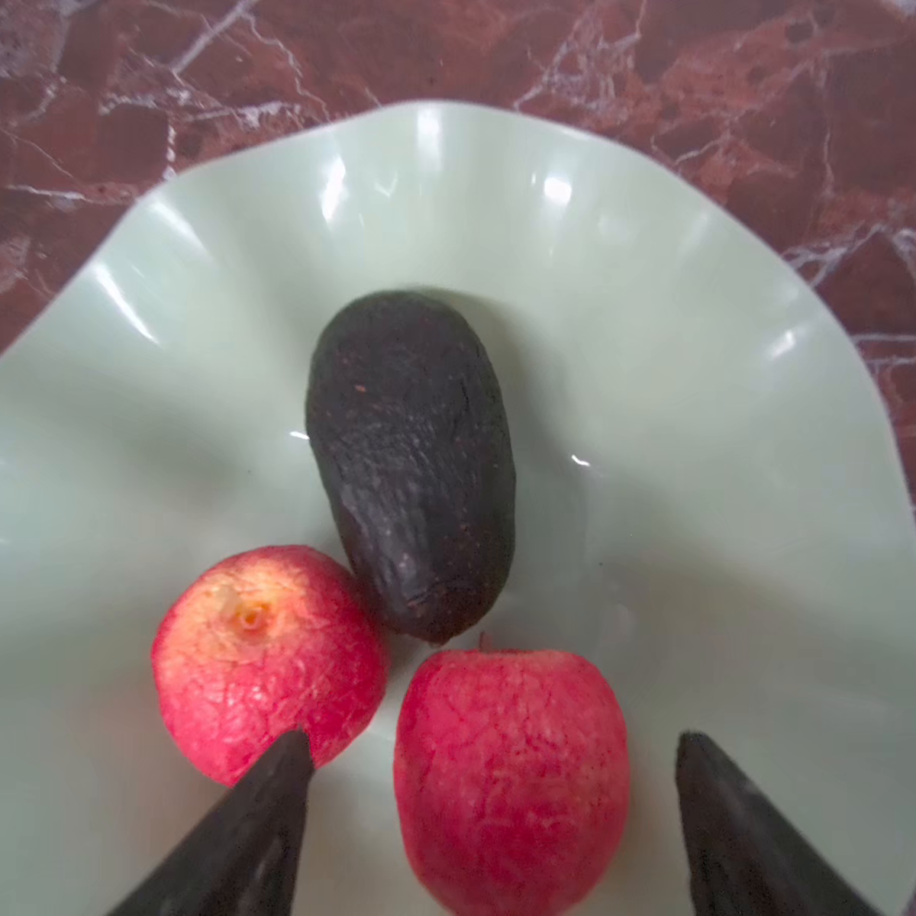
Relative to the dark pebbly avocado, the gripper is on the right.
Moving the dark pebbly avocado over to the pale green scalloped fruit bowl at 89,333 requires a horizontal shift in the frame to the left.
